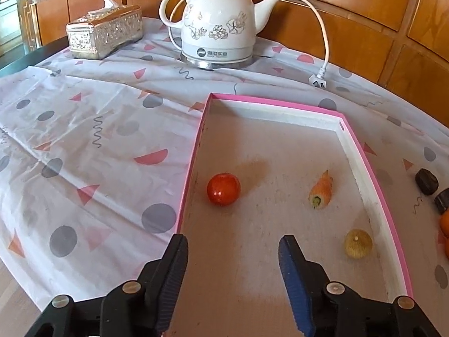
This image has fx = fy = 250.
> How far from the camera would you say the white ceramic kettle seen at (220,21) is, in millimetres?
370 mm
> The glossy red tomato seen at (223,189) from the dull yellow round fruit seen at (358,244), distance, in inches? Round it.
5 in
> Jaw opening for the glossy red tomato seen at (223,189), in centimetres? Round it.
3 cm
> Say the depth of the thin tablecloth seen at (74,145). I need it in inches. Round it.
10 in
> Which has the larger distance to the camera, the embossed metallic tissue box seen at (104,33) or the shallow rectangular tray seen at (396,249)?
The embossed metallic tissue box
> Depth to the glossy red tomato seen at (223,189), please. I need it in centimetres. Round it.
21 cm
